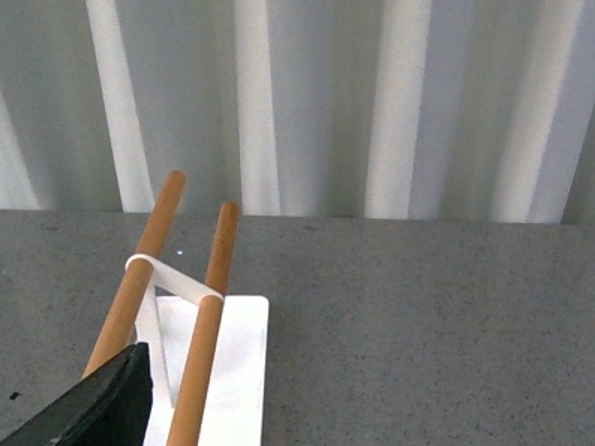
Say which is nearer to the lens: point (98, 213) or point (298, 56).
point (298, 56)
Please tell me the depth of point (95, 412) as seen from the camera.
8.1 cm
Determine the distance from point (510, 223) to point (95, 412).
66.8 cm
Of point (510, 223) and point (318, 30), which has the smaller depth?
point (318, 30)
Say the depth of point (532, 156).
64.9 cm
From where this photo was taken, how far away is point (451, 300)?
55.9 cm
